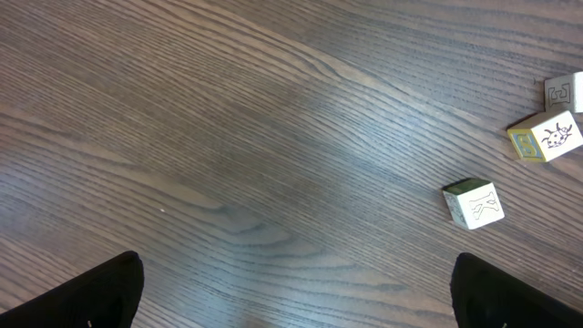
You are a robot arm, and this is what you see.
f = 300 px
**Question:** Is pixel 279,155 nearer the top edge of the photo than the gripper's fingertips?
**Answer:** Yes.

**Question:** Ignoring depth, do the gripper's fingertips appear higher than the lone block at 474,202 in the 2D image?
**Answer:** No.

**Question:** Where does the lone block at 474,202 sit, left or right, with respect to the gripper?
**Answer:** Hmm, right.

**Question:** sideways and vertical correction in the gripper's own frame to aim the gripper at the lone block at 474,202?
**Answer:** It's 14.4 cm right and 5.7 cm down.

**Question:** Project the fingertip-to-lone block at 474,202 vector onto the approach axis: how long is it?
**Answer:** Approximately 12.5 cm.

